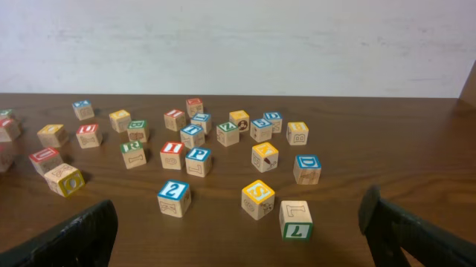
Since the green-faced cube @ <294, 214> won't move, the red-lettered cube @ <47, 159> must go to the right in the image to meet it.
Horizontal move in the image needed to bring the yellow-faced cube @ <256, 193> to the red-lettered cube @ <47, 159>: left.
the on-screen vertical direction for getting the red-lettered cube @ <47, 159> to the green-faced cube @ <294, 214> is down
